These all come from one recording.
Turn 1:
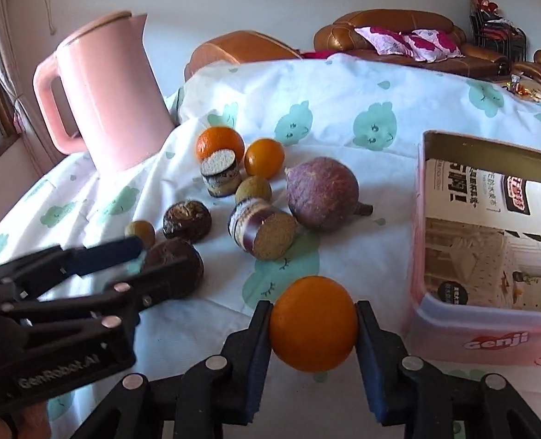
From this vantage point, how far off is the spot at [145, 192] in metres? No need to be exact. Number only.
0.27

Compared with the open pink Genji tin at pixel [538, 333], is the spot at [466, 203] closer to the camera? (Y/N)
N.

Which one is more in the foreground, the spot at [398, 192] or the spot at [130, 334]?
spot at [130, 334]

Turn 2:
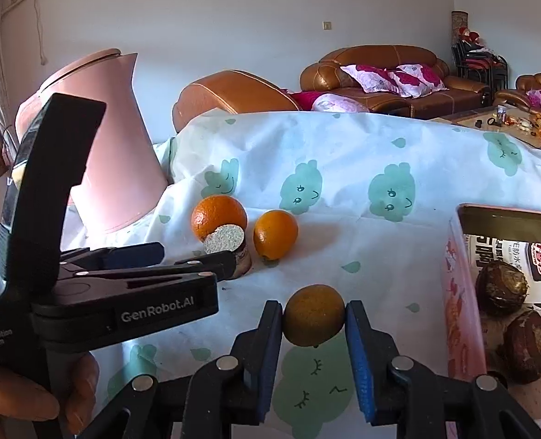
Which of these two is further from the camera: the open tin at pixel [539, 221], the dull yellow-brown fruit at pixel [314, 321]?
open tin

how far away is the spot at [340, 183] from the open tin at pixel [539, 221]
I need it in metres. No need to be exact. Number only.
0.19

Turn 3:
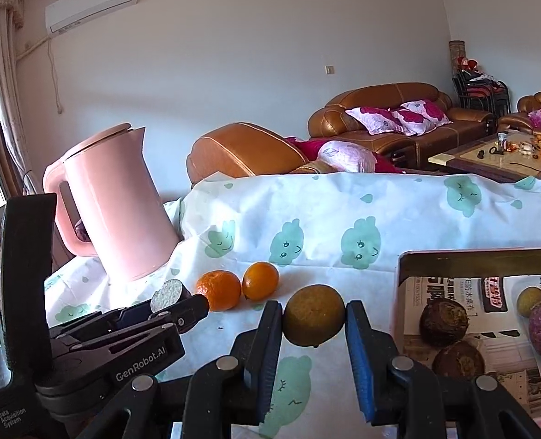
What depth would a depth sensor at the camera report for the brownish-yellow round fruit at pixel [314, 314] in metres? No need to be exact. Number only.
0.11

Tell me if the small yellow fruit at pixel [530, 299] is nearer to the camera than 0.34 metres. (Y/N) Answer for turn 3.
Y.

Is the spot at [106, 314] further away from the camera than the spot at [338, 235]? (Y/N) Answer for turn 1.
N.

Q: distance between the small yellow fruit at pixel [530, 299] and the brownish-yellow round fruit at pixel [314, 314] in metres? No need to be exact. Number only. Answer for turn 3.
0.19

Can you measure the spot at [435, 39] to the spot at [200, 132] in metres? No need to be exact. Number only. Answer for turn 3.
3.55

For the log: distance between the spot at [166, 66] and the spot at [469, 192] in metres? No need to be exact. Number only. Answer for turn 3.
2.42

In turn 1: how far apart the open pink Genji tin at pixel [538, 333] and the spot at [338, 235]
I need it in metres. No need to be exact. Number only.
0.14

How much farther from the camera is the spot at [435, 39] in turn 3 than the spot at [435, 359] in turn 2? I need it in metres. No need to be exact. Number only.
2.88

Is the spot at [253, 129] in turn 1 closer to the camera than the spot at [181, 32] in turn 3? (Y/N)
Y.

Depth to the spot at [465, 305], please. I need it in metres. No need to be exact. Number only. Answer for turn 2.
0.11

